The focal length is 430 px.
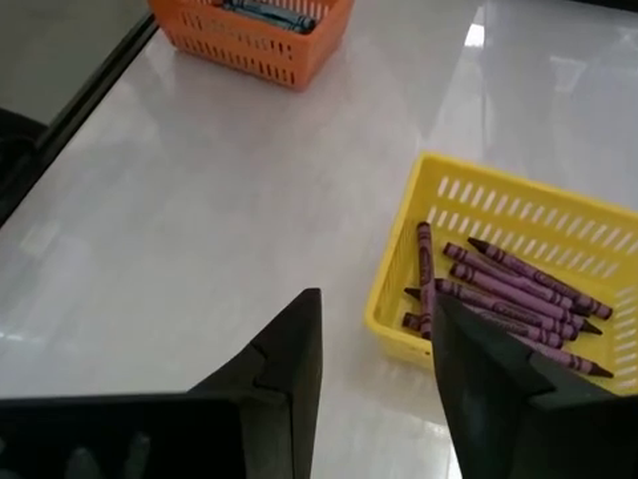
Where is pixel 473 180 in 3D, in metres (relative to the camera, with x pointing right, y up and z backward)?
(0.087, 0.033, -0.239)

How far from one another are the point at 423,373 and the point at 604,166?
22.6cm

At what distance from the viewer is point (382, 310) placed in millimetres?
215

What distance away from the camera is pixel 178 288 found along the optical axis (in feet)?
0.849

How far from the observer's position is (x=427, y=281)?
9.59 inches

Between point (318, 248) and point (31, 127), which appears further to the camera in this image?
point (31, 127)

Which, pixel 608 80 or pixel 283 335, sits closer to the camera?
pixel 283 335

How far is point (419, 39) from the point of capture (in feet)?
1.327

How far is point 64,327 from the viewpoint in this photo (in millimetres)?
243

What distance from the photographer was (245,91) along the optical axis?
35.5cm

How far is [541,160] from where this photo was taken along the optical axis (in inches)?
12.72

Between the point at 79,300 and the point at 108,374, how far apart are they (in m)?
0.051

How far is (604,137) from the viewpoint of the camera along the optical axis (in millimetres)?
338

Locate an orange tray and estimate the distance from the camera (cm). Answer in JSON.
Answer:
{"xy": [247, 39], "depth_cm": 32.9}

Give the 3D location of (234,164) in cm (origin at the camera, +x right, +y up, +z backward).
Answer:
(-6.0, 5.4, -31.2)

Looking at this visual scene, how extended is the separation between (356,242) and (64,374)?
0.178 metres

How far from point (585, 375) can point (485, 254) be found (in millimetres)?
85

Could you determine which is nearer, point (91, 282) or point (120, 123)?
point (91, 282)
